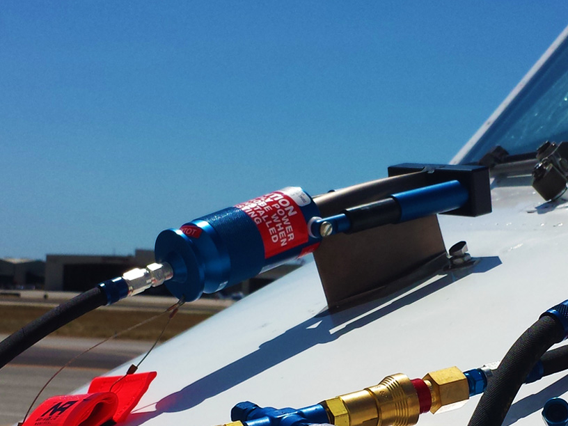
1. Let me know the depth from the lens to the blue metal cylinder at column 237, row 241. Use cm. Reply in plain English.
The picture puts the blue metal cylinder at column 237, row 241 at a depth of 100.1 cm.
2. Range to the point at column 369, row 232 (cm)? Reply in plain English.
The estimated depth of the point at column 369, row 232 from the camera is 115.0 cm.
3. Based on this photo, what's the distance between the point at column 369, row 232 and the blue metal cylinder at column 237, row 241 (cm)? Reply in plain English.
The vector from the point at column 369, row 232 to the blue metal cylinder at column 237, row 241 has a length of 18.6 cm.
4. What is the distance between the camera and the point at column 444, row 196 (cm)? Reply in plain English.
Along the camera's viewing axis, the point at column 444, row 196 is 120.6 cm out.
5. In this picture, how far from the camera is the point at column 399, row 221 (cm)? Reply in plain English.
Along the camera's viewing axis, the point at column 399, row 221 is 115.1 cm out.
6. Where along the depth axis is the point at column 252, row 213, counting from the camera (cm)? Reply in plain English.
The point at column 252, row 213 is at a depth of 102.9 cm.
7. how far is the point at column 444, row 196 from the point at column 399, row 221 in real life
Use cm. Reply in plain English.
The segment joining the point at column 399, row 221 and the point at column 444, row 196 has a length of 7.7 cm.
